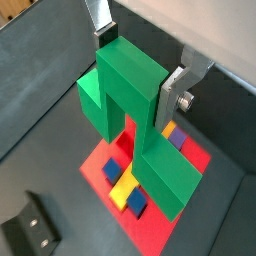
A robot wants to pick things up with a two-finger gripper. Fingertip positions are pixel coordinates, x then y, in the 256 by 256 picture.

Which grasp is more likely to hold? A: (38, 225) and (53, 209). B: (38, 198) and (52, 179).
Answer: A

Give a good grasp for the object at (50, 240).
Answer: [[36, 223], [51, 205]]

